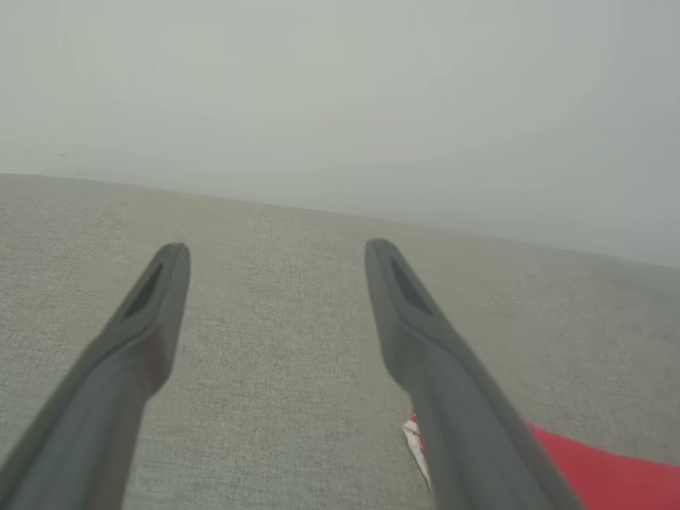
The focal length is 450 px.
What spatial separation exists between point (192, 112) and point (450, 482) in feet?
2.185

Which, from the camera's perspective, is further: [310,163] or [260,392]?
[310,163]

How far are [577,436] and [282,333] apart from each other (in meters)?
0.196

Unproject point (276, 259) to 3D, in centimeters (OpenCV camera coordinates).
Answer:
(-5.7, 0.4, 39.3)

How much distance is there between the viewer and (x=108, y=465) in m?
0.061

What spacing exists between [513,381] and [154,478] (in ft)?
0.765

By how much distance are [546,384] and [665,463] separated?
7.7 centimetres

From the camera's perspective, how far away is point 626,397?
332 millimetres

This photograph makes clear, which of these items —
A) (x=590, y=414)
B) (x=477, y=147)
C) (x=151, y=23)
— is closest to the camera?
(x=590, y=414)

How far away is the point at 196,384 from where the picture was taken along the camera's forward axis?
267mm

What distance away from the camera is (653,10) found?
1.913 feet

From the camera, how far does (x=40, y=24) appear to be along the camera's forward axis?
562mm

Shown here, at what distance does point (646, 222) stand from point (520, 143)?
263 mm

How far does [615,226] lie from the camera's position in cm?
75.5

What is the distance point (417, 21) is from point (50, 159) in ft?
1.977

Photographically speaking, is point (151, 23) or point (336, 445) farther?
point (151, 23)

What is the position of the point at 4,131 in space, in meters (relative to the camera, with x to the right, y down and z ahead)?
(-0.534, -0.197, 0.646)

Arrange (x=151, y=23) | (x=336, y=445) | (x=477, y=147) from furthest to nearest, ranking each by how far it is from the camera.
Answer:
1. (x=477, y=147)
2. (x=151, y=23)
3. (x=336, y=445)

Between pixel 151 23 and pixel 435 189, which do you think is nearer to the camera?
pixel 151 23

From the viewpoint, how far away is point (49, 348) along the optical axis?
26.3 centimetres

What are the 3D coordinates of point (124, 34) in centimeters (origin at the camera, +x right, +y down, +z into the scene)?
(-30.0, -30.8, 57.5)

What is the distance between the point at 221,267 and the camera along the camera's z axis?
0.367 meters

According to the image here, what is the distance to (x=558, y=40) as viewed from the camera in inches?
23.58
